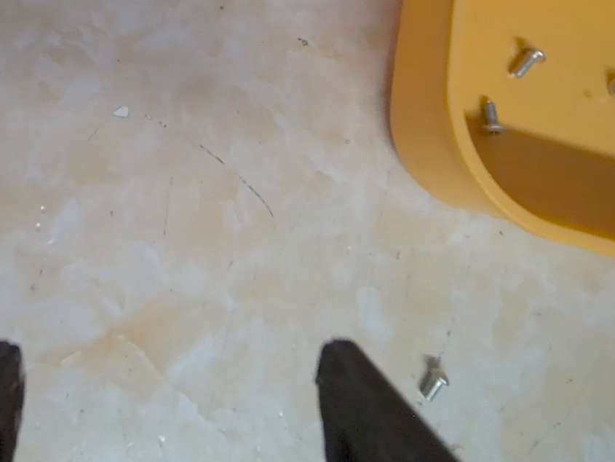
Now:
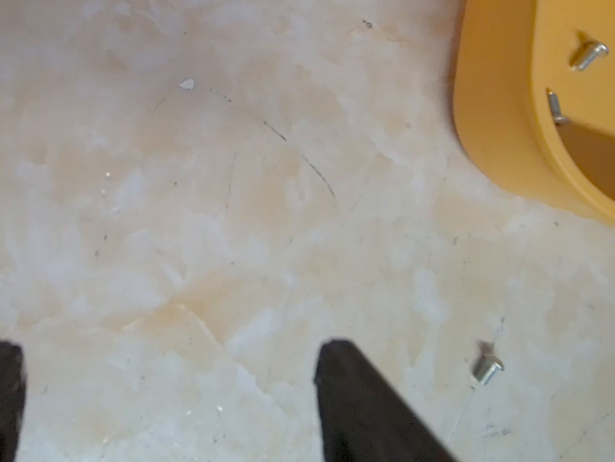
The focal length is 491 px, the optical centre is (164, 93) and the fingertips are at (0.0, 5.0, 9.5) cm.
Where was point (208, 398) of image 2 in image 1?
[149, 428]
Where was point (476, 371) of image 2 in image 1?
[423, 387]
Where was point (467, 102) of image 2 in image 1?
[402, 116]
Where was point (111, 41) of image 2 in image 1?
[43, 73]
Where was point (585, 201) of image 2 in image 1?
[506, 216]
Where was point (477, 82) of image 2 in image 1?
[409, 96]
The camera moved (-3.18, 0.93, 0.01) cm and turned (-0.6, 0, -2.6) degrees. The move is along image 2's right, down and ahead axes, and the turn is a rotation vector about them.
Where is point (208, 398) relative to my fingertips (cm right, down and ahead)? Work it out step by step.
Match in image 1: (149, 428)
Lens distortion: small
Without the rotation = (149, 428) rotated by (0.6, 0, 2.6) degrees = (134, 420)
Disparity in x = 134 - 208 = -74 px
Pixels from centre = 134 - 164 = -30 px
Depth = (focal length * move right - pixels from centre * move ahead) / disparity = (491 * (-3.18) - (-30) * 0.01) / (-74) = (-1561.38 - (-0.3)) / (-74) = -1561.08 / (-74) = 21.1 cm
Right of the camera: about 1.9 cm
Down from the camera: about 12.2 cm
Offset = (right, down, depth) - fingertips = (1.9, 12.2, 21.1) - (0.0, 5.0, 9.5) = (1.9, 7.2, 11.6) cm
Would closing now pinch that exact spot? no
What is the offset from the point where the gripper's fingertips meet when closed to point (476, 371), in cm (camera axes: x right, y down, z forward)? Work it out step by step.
Match in image 1: (423, 387)
Lens distortion: small
Without the rotation = (423, 387) rotated by (0.6, 0, 2.6) degrees = (408, 391)
Disparity in x = 408 - 476 = -68 px
Pixels from centre = 408 - 164 = 244 px
Depth = (focal length * move right - pixels from centre * move ahead) / disparity = (491 * (-3.18) - 244 * 0.01) / (-68) = (-1561.38 - 2.44) / (-68) = -1563.82 / (-68) = 23.0 cm
Right of the camera: about 14.7 cm
Down from the camera: about 12.3 cm
Offset = (right, down, depth) - fingertips = (14.7, 12.3, 23.0) - (0.0, 5.0, 9.5) = (14.7, 7.3, 13.5) cm
Would closing now pinch that exact spot? no
